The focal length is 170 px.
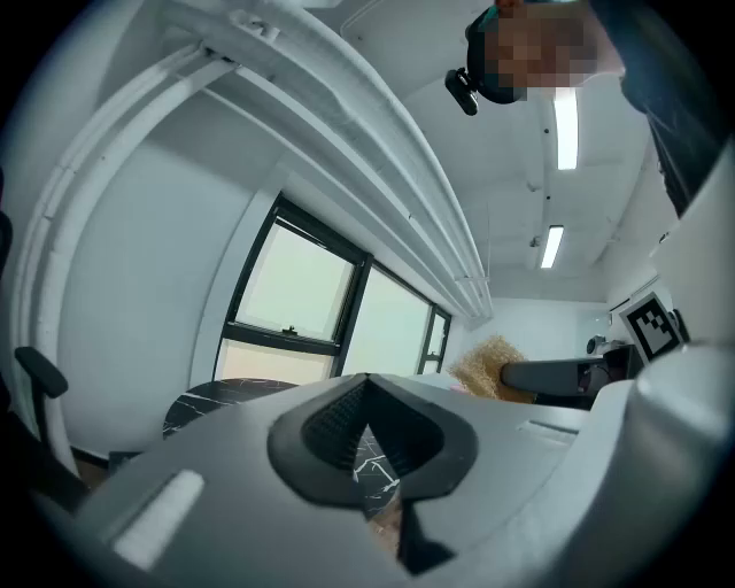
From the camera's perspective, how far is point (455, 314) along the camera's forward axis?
324.8cm

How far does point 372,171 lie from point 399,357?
2.021 metres

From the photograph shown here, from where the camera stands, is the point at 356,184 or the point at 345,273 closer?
the point at 356,184

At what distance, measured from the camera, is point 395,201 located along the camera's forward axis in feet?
3.768

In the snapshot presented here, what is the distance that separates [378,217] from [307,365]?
1264mm

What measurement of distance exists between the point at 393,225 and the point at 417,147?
696 millimetres

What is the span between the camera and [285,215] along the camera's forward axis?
3.351 feet

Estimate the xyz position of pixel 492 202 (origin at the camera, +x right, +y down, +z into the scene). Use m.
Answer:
(1.907, -1.348, 2.133)

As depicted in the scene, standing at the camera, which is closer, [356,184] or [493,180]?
[356,184]

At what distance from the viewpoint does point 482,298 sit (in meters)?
2.647

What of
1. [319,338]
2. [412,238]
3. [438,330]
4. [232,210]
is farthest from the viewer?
[438,330]

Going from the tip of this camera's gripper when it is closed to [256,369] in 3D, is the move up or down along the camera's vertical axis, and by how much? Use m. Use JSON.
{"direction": "down", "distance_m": 0.464}

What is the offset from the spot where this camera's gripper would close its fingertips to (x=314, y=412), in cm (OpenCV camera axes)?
(-3.4, 0.6, -3.7)

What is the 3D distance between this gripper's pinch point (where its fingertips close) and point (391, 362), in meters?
2.069

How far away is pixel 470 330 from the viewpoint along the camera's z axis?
3524 millimetres

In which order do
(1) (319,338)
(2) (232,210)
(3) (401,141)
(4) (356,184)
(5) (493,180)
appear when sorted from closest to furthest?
(2) (232,210) → (3) (401,141) → (4) (356,184) → (1) (319,338) → (5) (493,180)

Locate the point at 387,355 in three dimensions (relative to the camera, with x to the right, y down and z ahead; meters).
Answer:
(0.244, 0.748, 1.937)

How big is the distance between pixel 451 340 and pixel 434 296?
5.026ft

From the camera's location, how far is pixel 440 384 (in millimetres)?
1584

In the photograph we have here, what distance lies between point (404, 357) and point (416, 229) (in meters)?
1.663

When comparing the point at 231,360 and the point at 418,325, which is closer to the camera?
the point at 231,360

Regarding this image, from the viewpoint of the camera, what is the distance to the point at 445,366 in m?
3.213

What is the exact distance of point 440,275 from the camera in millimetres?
2061

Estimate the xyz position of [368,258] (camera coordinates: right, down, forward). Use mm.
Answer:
(13, -294, 1559)

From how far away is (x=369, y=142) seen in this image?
0.714 meters

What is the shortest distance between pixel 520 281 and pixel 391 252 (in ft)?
12.727

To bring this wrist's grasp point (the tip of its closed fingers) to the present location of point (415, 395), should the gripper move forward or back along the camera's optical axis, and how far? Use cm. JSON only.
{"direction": "back", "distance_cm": 2.5}
